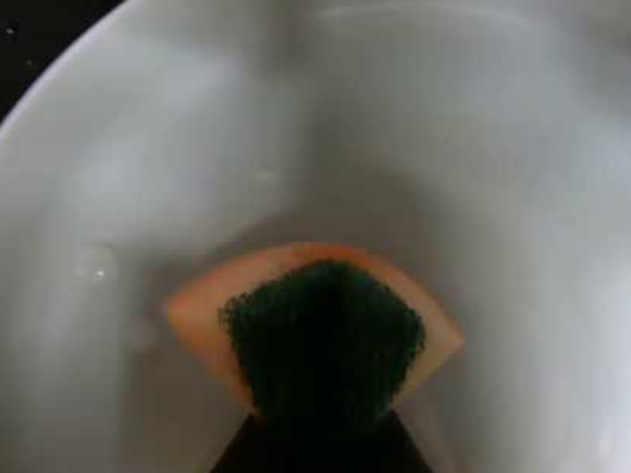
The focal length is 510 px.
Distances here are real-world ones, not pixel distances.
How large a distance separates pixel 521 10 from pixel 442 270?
5.6cm

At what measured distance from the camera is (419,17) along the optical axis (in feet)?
0.338

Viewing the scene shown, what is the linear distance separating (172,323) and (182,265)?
15 millimetres

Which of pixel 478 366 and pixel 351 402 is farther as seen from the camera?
pixel 478 366

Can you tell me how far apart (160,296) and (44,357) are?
0.080 ft

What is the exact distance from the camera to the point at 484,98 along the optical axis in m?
0.104

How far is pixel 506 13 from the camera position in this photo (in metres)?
0.102

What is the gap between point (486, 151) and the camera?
4.13 inches

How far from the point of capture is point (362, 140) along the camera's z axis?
0.348 ft

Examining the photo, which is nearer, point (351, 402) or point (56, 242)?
point (351, 402)

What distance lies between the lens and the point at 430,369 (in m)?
0.093

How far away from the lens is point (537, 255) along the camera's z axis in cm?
10.2

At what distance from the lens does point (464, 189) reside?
105 mm

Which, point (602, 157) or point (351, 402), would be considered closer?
point (351, 402)

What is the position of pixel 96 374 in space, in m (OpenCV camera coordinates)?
(-0.044, 0.028, 0.102)

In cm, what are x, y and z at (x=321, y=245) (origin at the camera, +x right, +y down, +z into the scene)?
(0.1, 0.2, 9.7)

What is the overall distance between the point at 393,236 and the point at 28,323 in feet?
0.243

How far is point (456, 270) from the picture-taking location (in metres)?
0.103

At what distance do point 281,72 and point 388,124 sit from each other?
25 millimetres

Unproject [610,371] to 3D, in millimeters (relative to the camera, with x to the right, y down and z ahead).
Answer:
(57, 26, 97)
